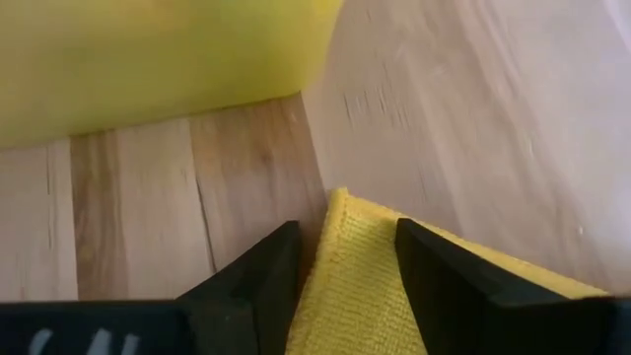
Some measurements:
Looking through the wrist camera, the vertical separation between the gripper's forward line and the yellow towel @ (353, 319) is 22 mm down.
